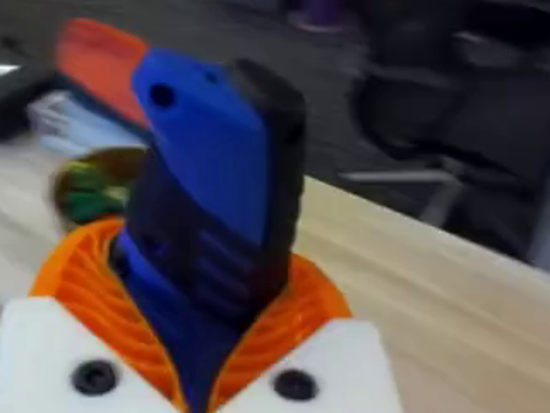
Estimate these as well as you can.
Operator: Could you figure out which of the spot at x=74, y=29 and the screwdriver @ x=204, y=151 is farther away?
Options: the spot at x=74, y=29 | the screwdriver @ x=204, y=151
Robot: the spot at x=74, y=29
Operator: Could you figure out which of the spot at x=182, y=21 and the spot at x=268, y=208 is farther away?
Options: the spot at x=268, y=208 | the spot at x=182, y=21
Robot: the spot at x=182, y=21
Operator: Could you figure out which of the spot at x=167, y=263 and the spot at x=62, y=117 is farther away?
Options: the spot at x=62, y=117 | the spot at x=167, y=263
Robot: the spot at x=62, y=117
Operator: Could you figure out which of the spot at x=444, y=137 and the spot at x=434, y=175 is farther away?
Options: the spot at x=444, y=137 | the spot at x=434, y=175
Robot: the spot at x=434, y=175
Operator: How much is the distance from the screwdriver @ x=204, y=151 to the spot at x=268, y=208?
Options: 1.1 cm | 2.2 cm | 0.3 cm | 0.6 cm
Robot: 2.2 cm
